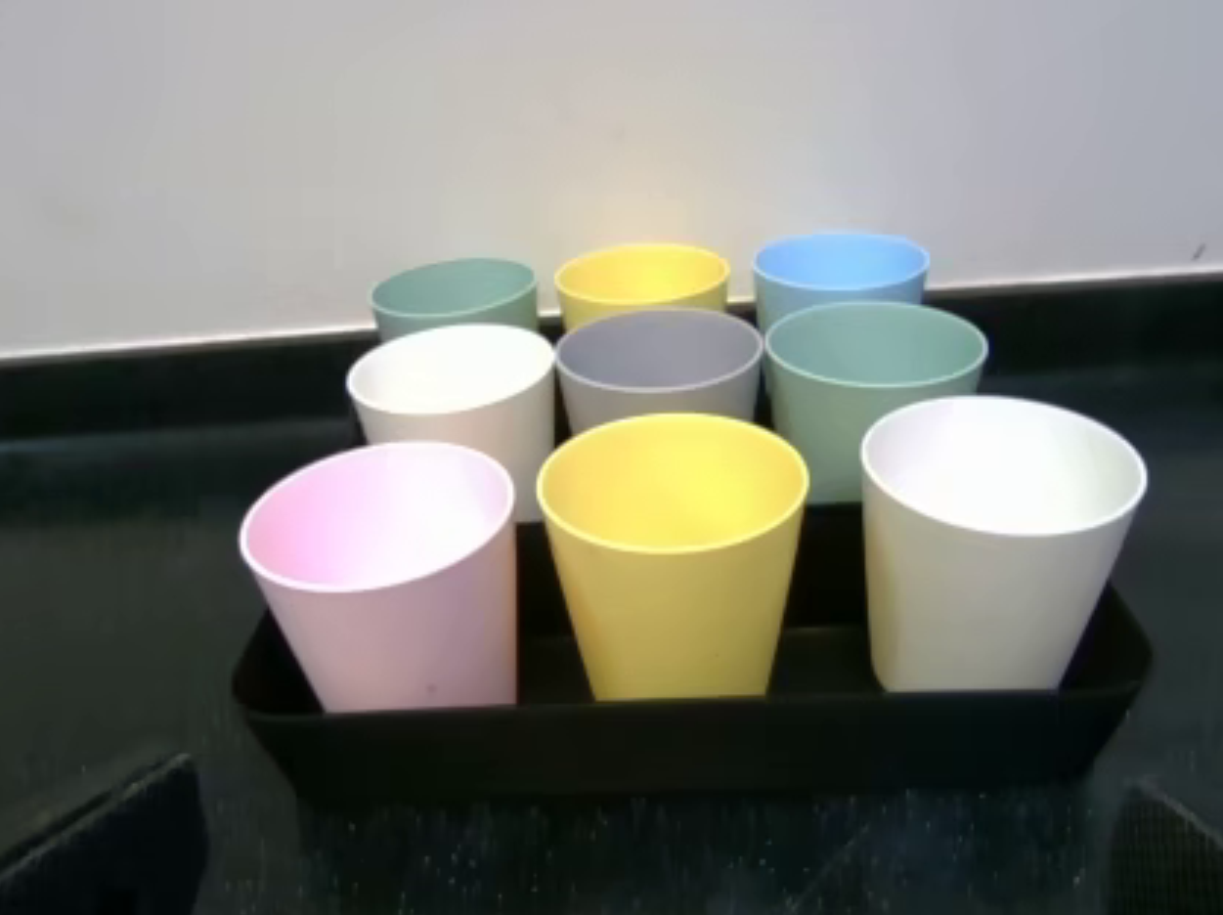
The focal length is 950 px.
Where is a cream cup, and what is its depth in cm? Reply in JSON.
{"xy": [1004, 535], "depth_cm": 22.6}
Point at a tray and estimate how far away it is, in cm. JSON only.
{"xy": [684, 737], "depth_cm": 26.3}
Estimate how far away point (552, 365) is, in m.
0.344
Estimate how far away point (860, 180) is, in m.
0.445
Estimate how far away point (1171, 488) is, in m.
0.399
